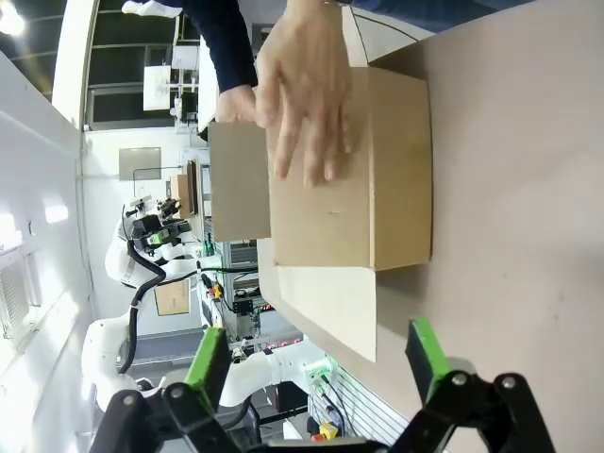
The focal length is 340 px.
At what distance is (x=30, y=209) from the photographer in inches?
105.26

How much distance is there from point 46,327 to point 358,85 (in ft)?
12.208

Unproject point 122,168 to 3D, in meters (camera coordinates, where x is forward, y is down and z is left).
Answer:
(5.019, -1.068, 2.971)

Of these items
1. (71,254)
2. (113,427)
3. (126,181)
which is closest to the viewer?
(113,427)

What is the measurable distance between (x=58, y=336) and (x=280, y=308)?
11.244ft

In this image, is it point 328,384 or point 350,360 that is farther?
point 328,384

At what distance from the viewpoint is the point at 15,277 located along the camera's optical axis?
7.158ft

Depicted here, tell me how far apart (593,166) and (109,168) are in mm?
5920

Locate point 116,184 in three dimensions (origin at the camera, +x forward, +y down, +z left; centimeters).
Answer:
(503.0, -80.6, 307.3)

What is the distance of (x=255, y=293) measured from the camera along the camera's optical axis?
97.65 inches

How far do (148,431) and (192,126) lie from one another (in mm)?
5355

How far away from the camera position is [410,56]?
429 mm

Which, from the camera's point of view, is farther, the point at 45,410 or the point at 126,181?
the point at 126,181

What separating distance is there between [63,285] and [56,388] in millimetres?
1402

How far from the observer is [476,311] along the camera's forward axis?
14.93 inches

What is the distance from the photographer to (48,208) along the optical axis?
3.239 m

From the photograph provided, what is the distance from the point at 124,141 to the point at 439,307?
5.730 meters

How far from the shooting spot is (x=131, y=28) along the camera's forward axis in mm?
4469

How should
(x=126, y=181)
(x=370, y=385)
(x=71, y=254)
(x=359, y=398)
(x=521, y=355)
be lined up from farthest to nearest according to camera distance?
(x=126, y=181) > (x=71, y=254) > (x=359, y=398) > (x=370, y=385) > (x=521, y=355)

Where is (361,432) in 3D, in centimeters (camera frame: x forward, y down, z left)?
(88.6, 59.2, -17.6)

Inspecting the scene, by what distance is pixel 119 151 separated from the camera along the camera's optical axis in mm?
4952

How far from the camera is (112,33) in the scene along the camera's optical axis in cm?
434.9

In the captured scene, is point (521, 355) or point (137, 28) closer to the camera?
point (521, 355)
